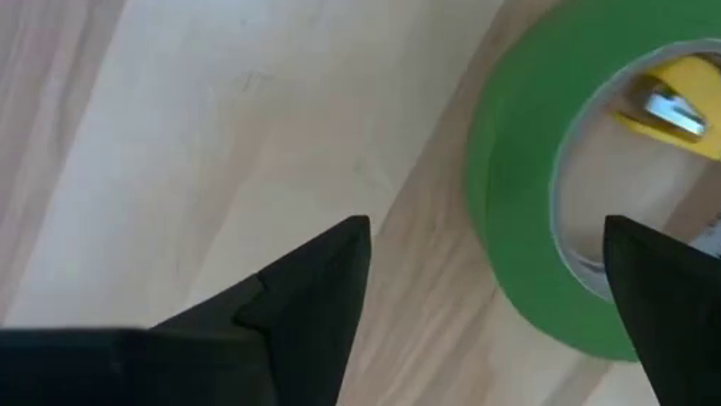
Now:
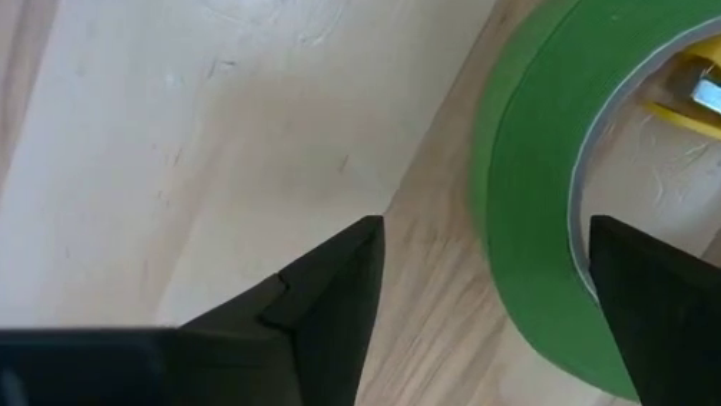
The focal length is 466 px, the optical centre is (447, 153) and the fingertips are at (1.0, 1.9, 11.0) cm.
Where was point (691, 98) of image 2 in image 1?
[647, 109]
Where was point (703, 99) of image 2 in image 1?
[656, 111]
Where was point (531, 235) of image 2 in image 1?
[521, 223]
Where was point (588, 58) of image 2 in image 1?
[567, 77]
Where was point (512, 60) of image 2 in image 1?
[506, 76]
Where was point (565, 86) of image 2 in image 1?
[549, 100]
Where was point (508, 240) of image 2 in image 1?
[501, 228]
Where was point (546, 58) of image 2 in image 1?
[535, 74]
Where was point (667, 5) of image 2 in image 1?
[628, 36]
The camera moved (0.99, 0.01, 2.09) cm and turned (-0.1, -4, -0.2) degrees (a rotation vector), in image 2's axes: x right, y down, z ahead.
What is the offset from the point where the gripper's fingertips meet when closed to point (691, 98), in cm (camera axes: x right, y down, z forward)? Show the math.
Match in image 1: (647, 109)
Lens distortion: small
Without the rotation = (647, 109) rotated by (0.1, 4, 0.2) degrees = (687, 107)
Parallax in y = 107 - 98 = 9 px, too small to triangulate
Depth by eye ≈ 10.9 cm
Right of the camera = (x - centre x) · depth / focal length = (691 - 447) · 10.9 / 466 = 5.7 cm
Down from the camera = (y - centre y) · depth / focal length = (98 - 153) · 10.9 / 466 = -1.3 cm
From the fingertips = (right, down, depth) - fingertips = (5.7, -1.3, 10.9) - (1.0, 1.9, 11.0) = (4.7, -3.2, -0.1) cm
Would closing now pinch that exact spot? no
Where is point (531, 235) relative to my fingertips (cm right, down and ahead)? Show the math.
Match in image 1: (521, 223)
Lens distortion: small
Without the rotation = (521, 223) rotated by (0.1, 4, 0.2) degrees = (555, 223)
Parallax in x = 555 - 531 = 24 px
Pixels from centre = 555 - 447 = 108 px
Depth = (focal length · move right - pixels from centre · move ahead) / parallax = (466 · 0.99 - 108 · 2.09) / 24 = (461.34 - 225.72) / 24 = 235.62 / 24 = 9.8 cm
Right of the camera = (x - centre x) · depth / focal length = (531 - 447) · 9.8 / 466 = 1.8 cm
Down from the camera = (y - centre y) · depth / focal length = (235 - 153) · 9.8 / 466 = 1.7 cm
From the fingertips = (right, down, depth) - fingertips = (1.8, 1.7, 9.8) - (1.0, 1.9, 11.0) = (0.8, -0.2, -1.2) cm
Would closing now pinch that exact spot? yes
